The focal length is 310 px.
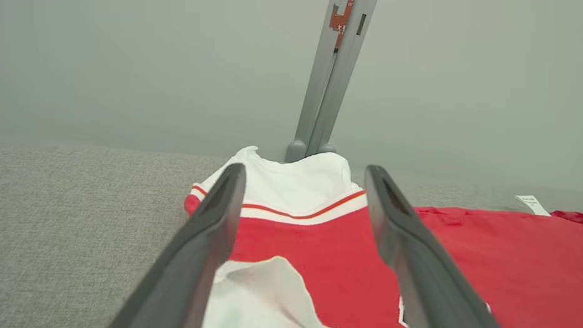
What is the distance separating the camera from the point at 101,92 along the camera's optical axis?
51.9cm

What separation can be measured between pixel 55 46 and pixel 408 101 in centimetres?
63.2

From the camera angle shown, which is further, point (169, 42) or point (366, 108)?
point (366, 108)

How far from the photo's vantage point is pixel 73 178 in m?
0.235

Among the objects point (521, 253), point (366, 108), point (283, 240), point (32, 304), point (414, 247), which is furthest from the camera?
point (366, 108)

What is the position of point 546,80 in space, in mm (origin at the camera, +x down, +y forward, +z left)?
(-183, 637, -558)

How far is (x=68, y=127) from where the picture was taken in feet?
1.777

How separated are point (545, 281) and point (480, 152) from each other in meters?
0.562

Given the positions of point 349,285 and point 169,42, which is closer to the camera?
point 349,285

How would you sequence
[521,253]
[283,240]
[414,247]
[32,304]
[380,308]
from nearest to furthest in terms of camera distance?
[414,247], [32,304], [380,308], [283,240], [521,253]

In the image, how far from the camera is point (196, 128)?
1.903 feet

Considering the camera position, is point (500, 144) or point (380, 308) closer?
point (380, 308)

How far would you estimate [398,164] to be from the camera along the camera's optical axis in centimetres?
70.9

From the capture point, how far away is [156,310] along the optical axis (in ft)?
0.195

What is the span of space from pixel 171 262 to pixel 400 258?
0.056m

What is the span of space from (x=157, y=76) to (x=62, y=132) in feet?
0.691

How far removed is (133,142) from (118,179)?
37.5 cm

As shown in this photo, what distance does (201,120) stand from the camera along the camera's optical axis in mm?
573

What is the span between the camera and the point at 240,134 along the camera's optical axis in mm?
604

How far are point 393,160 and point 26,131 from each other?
0.733m

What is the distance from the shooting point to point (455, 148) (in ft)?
2.312

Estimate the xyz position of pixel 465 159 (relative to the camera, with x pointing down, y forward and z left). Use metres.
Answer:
(-0.012, 0.729, -0.422)

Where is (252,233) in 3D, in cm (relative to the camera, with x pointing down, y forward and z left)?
(4.8, 21.0, 2.7)
